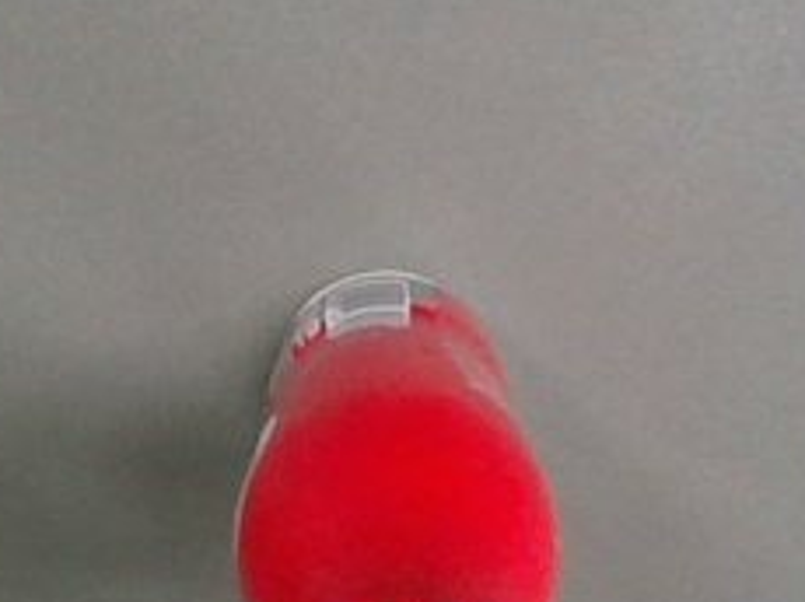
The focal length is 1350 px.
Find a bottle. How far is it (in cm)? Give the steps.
Location: (400, 530)
Endpoints: (243, 596), (551, 596)
Size in pixels = 551 - 243 = 308 px
Actual size ≈ 4.4 cm
Distance from the camera = focal length · actual size / size in pixels = 1350 · 4.4 / 308 = 19.3 cm
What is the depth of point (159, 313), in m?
0.313
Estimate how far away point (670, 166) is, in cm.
31.0
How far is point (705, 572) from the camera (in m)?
0.337
